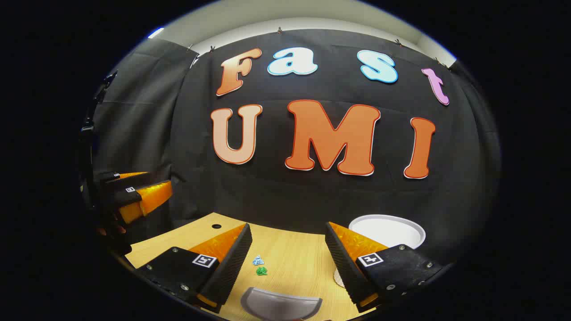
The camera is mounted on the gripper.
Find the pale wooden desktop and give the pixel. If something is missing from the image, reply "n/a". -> <294, 258>
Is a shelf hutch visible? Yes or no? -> no
